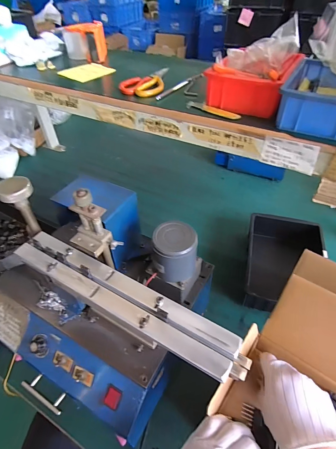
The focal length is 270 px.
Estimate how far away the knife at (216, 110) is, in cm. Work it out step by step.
Edge pixels: (187, 102), (240, 118)
True span parallel to the image plane: about 9.9 cm
Apparent span = sqrt((240 - 187)^2 + (118 - 102)^2) = 55 px
Depth = focal length * true span / apparent span = 270 * 9.9 / 55 = 48.6 cm
